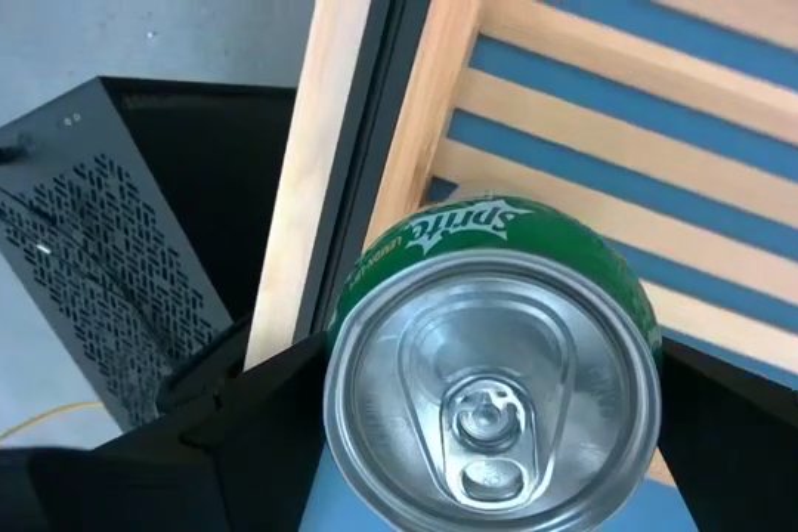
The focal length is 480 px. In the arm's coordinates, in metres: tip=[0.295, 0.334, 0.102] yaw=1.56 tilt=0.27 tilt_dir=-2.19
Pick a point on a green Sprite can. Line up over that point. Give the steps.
Green Sprite can: at (492, 368)
Where the gripper would land: (486, 353)
Offset right in the image: about 0.005 m
Offset up in the image: about 0.009 m (measured parallel to the ground, though from here the point appears below the landing spot)
Image right, in the arm's axes = (cos(yaw), sin(yaw)) = (cos(1.56), sin(1.56)) = (0.011, 1.000)
Image up, in the arm's axes = (-sin(yaw), cos(yaw)) = (-1.000, 0.011)
Move = offset right * image right + offset up * image up = 0.005 * (0.011, 1.000) + 0.009 * (-1.000, 0.011) = (-0.009, 0.005) m
Target = tip + move = (0.295, 0.334) + (-0.009, 0.005) = (0.286, 0.339) m
Length of the move = sqrt((-0.009)^2 + 0.005^2) = 0.010 m
Already lined up (within 0.02 m)? 0.010 < 0.02, so yes
